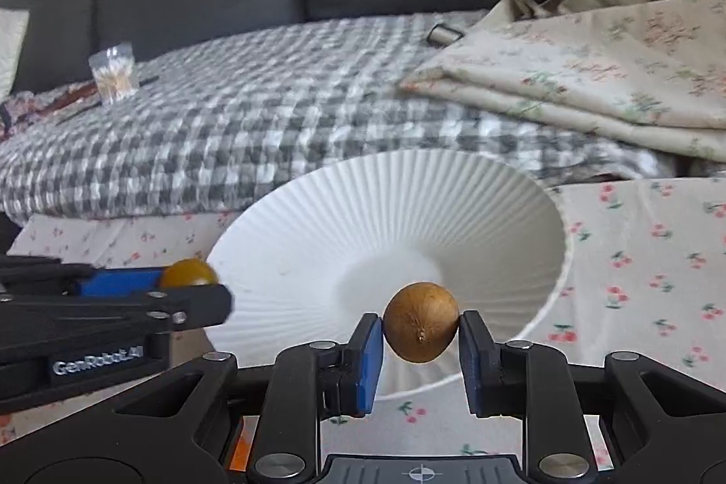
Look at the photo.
In the camera view, which way is the amber fruit located at (187, 273) from the duller brown round fruit located at (421, 322): left or right?
=> left
From what you can see, is the duller brown round fruit located at (421, 322) too wide to fit between fingers opened to 0.051 metres?
=> nope
To end up at the cherry-print cloth located at (715, 278), should the amber fruit located at (187, 273) be nudged left or right?
=> right
depth check: moving the amber fruit located at (187, 273) to the duller brown round fruit located at (421, 322), does it go closer to the camera or farther from it?
=> closer
In this wrist-camera image, is the cherry-print cloth located at (715, 278) farther from the camera than the duller brown round fruit located at (421, 322) or closer to it?
=> farther
